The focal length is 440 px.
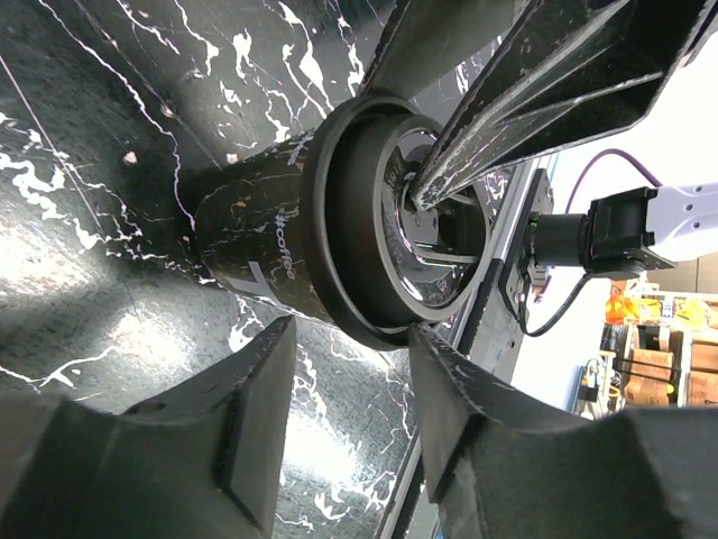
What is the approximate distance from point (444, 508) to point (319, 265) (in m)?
0.070

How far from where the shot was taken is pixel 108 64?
0.549 ft

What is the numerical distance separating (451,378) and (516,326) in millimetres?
463

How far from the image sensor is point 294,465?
25.4 cm

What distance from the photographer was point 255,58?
22.1cm

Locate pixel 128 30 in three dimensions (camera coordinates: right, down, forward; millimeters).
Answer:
(-93, -97, 173)

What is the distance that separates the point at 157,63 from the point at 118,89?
0.022m

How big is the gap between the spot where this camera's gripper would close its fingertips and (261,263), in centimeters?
4.2

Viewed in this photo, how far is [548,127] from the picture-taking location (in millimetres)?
147

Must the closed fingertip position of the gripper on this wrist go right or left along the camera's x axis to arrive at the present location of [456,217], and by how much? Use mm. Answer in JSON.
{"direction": "right", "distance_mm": 39}

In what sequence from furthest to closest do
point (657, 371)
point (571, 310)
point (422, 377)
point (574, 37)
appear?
1. point (657, 371)
2. point (571, 310)
3. point (422, 377)
4. point (574, 37)

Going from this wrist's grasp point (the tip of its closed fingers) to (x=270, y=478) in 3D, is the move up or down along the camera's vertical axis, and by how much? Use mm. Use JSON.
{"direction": "down", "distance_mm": 31}

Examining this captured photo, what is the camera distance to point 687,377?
3.148 meters

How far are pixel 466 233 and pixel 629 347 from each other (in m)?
3.842

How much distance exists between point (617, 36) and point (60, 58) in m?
0.183

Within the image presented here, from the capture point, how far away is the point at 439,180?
141mm

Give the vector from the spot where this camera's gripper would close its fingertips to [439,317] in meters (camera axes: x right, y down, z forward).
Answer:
(0.029, -0.004, 0.000)

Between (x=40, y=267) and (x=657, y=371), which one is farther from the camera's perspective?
(x=657, y=371)

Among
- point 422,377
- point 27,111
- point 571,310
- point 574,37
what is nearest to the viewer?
point 574,37

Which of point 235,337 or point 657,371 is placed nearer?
point 235,337

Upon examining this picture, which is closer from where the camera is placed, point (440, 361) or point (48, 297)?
point (440, 361)

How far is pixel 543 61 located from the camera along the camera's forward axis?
4.17 inches

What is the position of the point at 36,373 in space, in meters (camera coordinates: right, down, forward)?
(-0.115, 0.035, 0.154)

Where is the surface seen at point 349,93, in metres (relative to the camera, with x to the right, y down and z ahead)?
(-0.007, -0.115, 0.278)

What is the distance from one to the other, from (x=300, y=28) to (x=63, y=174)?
0.499ft

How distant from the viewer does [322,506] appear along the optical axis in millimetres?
275

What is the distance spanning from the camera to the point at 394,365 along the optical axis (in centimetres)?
33.1
